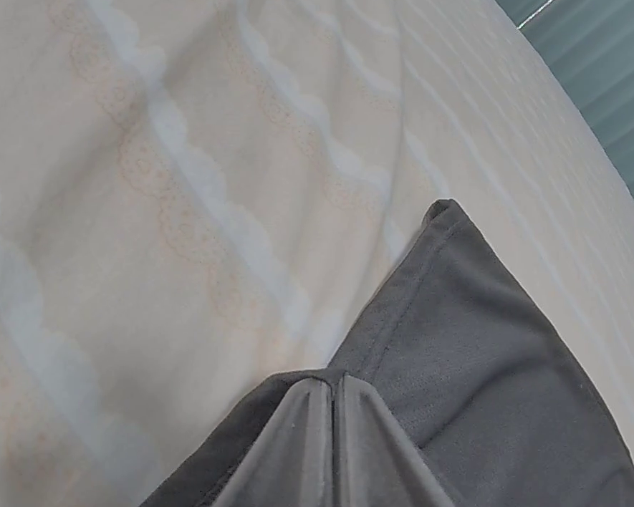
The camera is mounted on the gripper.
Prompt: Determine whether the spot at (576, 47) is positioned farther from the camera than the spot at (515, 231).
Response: yes

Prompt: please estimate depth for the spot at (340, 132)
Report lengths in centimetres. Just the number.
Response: 19.4

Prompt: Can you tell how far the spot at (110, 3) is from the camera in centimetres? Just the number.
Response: 13.6

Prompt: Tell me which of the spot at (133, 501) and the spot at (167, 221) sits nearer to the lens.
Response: spot at (133, 501)

